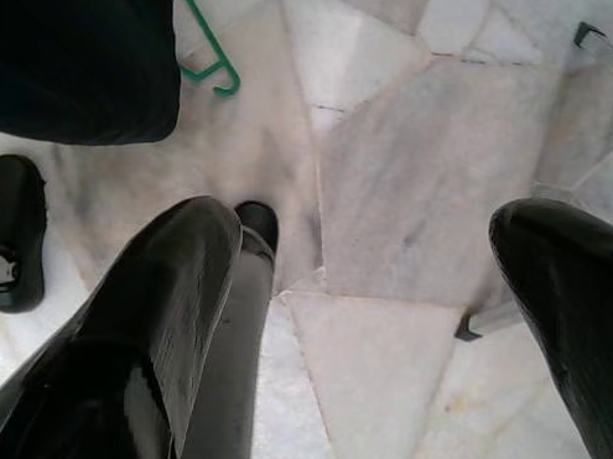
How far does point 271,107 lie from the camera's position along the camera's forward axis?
2.042ft

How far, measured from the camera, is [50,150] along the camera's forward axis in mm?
609

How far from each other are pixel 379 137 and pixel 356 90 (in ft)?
0.217

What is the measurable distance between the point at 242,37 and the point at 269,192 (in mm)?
194

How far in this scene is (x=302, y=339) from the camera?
0.668m

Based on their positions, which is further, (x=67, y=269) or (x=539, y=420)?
(x=539, y=420)

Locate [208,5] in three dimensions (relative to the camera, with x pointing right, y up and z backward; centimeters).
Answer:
(-12.0, 27.3, -59.8)

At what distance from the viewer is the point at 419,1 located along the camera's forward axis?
621 mm

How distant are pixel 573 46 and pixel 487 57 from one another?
0.380 feet

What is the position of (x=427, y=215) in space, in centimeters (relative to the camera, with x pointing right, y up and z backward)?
(15.7, 1.8, -65.8)

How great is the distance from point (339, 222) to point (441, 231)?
13.5 centimetres

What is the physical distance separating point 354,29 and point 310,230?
0.850 ft

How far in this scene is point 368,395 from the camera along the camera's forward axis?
0.689m

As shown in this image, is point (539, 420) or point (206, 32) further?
point (539, 420)

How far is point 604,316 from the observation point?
7.0 centimetres

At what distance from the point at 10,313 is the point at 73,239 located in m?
0.116

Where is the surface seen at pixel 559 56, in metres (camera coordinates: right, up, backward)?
(0.324, 0.223, -0.646)

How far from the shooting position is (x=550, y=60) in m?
0.646

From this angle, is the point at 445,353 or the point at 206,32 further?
the point at 445,353

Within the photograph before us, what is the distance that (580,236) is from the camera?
7.9 cm

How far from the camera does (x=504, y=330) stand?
2.273 feet
